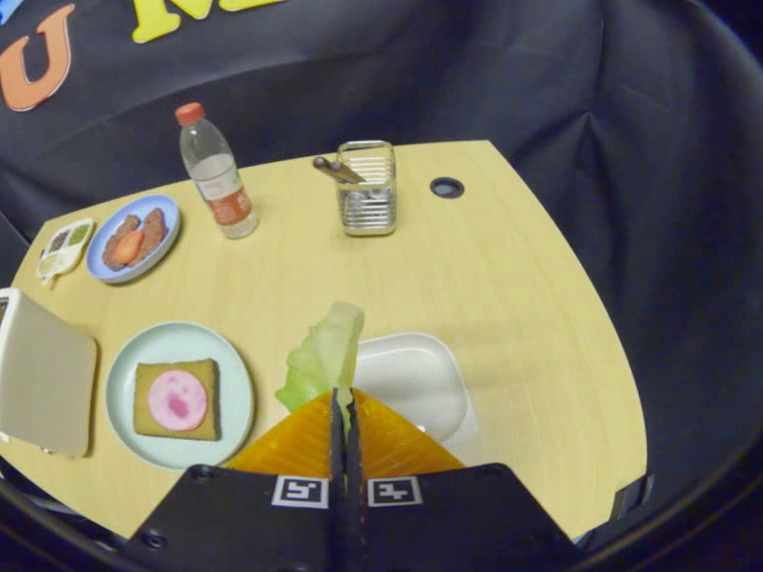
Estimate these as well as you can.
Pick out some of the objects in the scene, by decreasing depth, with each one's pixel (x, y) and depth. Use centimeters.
- blue plate: [141, 206], 51.4 cm
- cooked meat piece: [154, 227], 47.1 cm
- clear plastic bottle: [208, 159], 33.8 cm
- light green plate: [167, 341], 32.2 cm
- white tray: [416, 374], 28.1 cm
- pink ham slice: [177, 400], 26.3 cm

